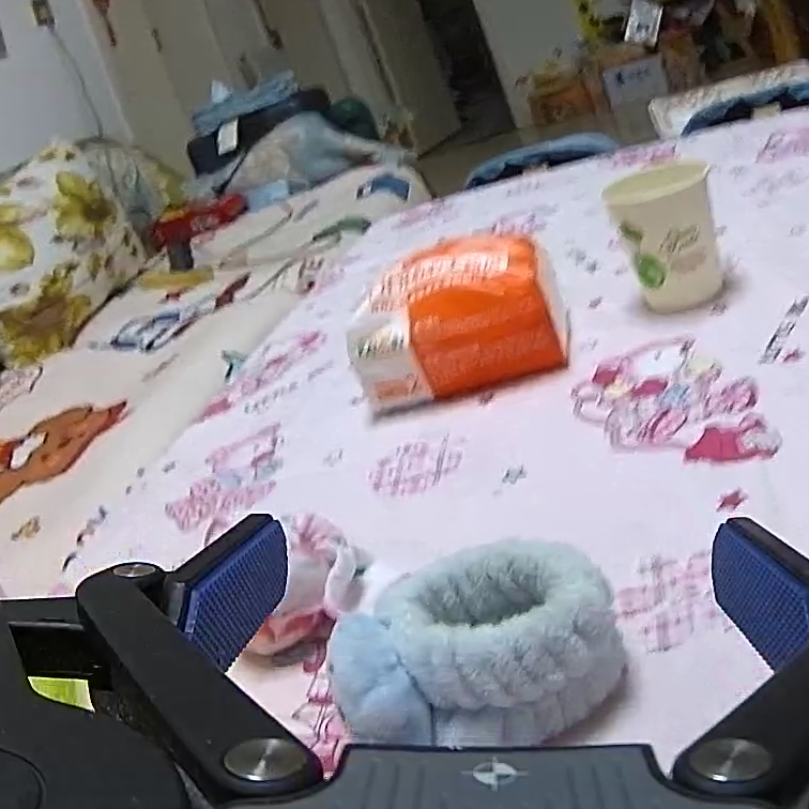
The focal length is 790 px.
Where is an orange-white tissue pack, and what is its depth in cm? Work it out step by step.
Position in the image: (472, 313)
Edges: (347, 347), (557, 288)
Apparent size = sqrt((557 - 347)**2 + (347 - 288)**2) = 218 px
True size ~ 10.8 cm
Distance from the camera = focal length * true size / apparent size = 790 * 10.8 / 218 = 39.1 cm
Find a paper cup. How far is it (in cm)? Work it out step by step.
Position in the image: (662, 211)
Edges: (650, 167), (696, 305)
Apparent size = sqrt((696 - 650)**2 + (305 - 167)**2) = 145 px
True size ~ 7.8 cm
Distance from the camera = focal length * true size / apparent size = 790 * 7.8 / 145 = 42.5 cm
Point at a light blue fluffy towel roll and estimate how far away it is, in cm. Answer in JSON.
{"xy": [490, 646], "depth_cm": 18.0}
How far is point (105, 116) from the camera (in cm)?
182.3
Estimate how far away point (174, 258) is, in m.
1.287
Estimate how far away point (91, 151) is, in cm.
145.5
